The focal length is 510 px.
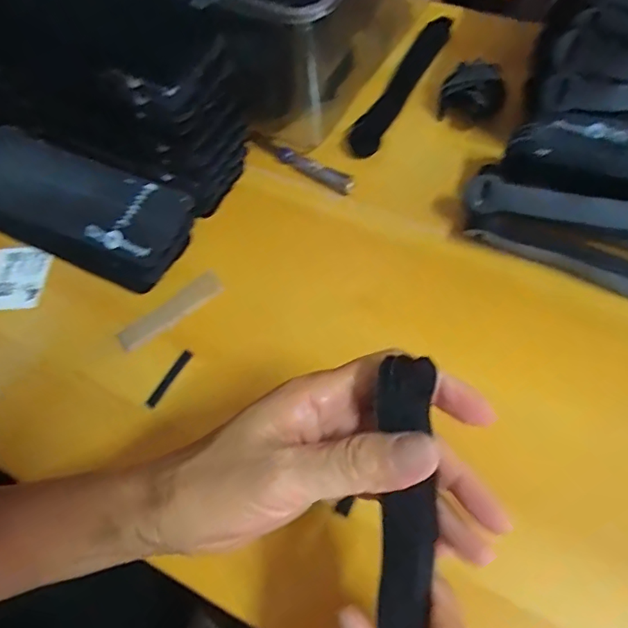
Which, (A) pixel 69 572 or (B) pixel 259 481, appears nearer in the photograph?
(B) pixel 259 481

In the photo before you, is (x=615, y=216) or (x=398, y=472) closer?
(x=398, y=472)

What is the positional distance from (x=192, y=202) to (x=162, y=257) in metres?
0.050

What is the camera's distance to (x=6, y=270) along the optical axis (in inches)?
16.43

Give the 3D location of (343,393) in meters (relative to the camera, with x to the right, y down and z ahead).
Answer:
(0.012, 0.033, 0.208)

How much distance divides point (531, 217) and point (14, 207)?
40.2 centimetres

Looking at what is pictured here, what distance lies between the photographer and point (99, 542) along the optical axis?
0.218 metres

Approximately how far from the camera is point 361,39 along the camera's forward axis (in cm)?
52.5

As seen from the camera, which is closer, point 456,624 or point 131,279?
point 456,624

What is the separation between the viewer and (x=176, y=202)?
39.5cm

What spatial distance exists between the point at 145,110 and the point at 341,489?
0.316 m

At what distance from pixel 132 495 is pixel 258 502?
0.056 meters

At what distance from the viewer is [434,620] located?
0.661 feet

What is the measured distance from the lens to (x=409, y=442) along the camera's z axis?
0.595ft

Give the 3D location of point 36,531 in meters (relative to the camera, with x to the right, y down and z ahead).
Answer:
(-0.121, 0.094, 0.222)

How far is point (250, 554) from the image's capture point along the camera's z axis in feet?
0.995

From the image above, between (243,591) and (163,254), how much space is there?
23.6 cm

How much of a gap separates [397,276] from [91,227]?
0.800 ft

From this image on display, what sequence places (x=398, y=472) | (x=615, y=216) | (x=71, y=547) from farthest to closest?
(x=615, y=216), (x=71, y=547), (x=398, y=472)

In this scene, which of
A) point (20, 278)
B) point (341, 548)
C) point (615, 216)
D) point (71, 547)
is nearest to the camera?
point (71, 547)

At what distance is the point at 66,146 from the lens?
0.445 metres

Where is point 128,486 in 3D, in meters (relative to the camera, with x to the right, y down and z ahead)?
(-0.076, 0.070, 0.209)

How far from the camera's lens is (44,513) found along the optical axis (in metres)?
0.223
